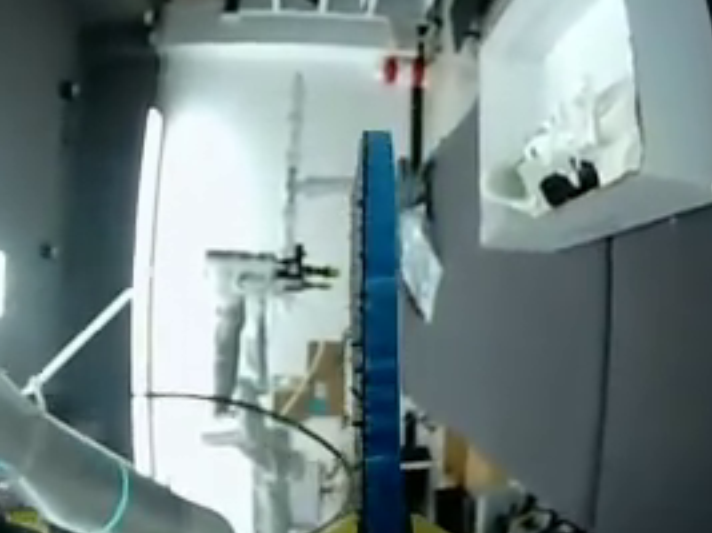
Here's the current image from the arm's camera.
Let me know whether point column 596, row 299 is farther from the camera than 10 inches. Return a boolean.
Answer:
true
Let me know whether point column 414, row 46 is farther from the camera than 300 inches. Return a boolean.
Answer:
false
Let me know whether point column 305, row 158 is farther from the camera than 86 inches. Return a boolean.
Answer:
true
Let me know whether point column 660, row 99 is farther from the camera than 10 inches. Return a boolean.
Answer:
true
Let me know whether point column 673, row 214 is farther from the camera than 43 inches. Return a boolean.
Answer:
false
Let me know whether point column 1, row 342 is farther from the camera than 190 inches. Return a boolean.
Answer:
false
